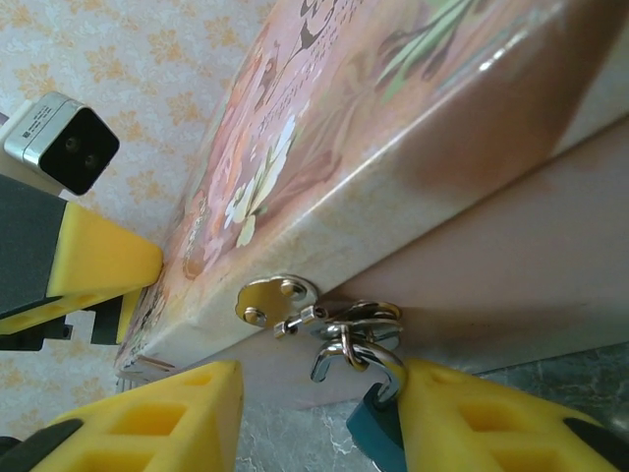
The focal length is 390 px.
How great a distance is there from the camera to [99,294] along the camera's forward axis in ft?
0.468

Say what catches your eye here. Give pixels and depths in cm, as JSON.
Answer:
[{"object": "tiny teal-blue padlock", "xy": [377, 436], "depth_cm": 8.9}, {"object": "round hasp plate", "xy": [275, 294], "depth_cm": 7.4}]

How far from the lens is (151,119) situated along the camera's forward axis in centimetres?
61.4

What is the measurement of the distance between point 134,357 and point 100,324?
0.427ft

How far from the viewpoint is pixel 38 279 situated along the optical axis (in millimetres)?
130

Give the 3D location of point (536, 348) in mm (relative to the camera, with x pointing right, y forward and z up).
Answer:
(55, 96, -29)

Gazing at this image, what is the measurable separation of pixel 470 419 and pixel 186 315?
6.6 centimetres

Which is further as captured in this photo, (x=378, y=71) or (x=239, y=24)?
(x=239, y=24)

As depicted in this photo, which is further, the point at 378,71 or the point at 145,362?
the point at 145,362

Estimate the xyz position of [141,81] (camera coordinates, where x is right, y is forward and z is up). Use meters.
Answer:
(-0.279, 0.600, 0.238)

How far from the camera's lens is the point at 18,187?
140 mm

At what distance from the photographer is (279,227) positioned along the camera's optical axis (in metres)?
0.065

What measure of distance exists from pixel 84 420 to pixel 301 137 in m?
0.064

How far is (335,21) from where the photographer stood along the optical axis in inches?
3.74

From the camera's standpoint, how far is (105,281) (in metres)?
0.140

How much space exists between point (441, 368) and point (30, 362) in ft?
2.368

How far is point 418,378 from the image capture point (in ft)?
0.258

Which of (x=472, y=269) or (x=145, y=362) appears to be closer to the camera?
(x=472, y=269)
